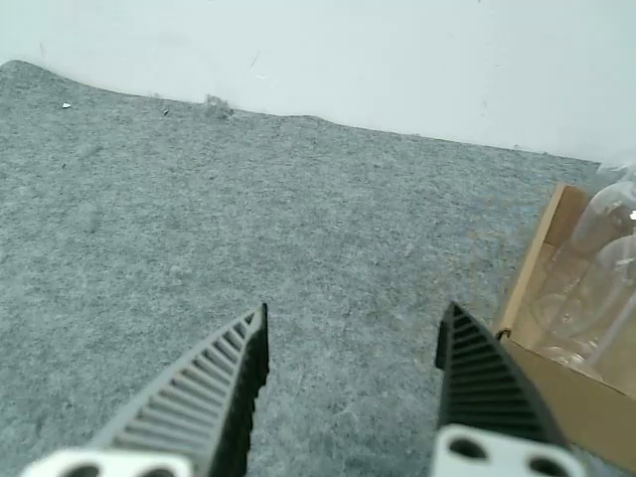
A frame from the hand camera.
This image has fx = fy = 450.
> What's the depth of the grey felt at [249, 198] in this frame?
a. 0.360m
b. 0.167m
a
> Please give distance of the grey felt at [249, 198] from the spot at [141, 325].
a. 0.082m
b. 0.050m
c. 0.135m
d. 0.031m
c
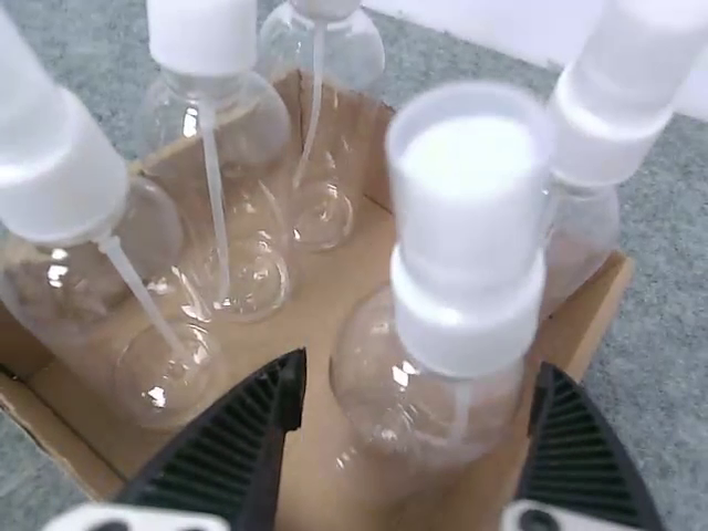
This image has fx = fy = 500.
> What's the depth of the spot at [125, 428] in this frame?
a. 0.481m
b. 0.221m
b
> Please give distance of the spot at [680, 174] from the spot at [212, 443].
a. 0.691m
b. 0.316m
b
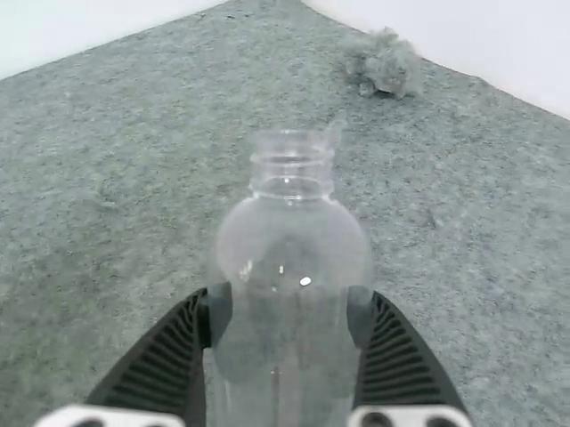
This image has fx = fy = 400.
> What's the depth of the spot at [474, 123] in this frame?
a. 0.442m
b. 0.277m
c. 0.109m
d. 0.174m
b
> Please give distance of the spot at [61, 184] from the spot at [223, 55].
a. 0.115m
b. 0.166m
b
